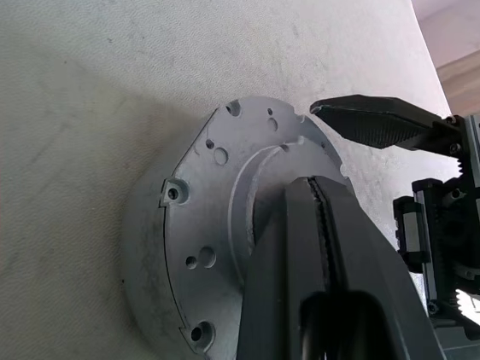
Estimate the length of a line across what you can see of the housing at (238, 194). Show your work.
Real size ≈ 8.8 cm
Edge pixels: (143, 330), (295, 114)
Size in pixels = sqrt((295 - 143)^2 + (330 - 114)^2) = 264 px
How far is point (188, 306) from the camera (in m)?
0.081
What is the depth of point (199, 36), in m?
0.156
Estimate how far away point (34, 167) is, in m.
0.091
